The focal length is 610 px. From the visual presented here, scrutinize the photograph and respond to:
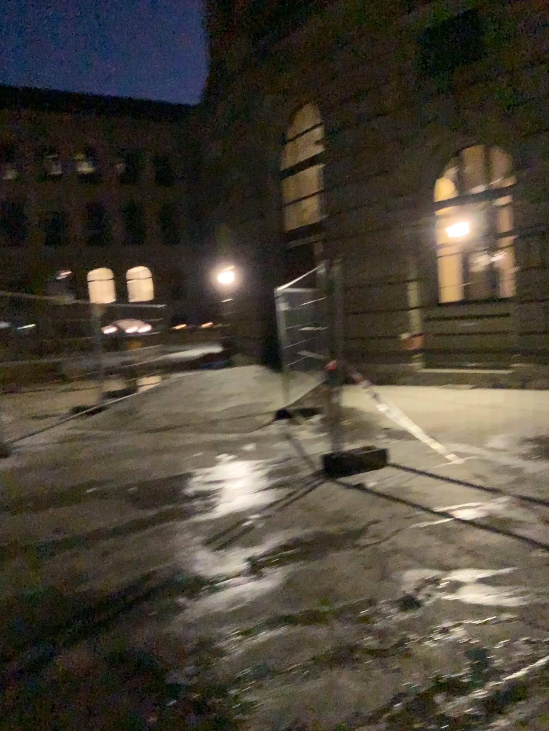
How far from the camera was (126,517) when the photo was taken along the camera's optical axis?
471 centimetres

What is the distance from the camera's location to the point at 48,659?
271 cm

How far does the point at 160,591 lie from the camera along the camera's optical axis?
133 inches

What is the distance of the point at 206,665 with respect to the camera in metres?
2.61

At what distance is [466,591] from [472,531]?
0.88 m

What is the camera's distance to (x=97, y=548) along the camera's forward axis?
4.08 metres

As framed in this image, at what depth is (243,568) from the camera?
3627mm

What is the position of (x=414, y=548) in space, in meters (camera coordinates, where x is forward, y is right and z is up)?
(3.77, 0.88, -1.18)

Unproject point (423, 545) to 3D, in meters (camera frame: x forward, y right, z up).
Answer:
(3.81, 0.94, -1.18)

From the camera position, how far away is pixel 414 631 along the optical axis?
9.18ft

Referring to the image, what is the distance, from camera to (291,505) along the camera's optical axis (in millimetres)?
4746

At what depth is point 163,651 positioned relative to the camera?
2.74m

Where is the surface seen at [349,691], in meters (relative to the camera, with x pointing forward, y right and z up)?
(2.39, 0.30, -1.31)

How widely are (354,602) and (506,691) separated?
0.92 metres
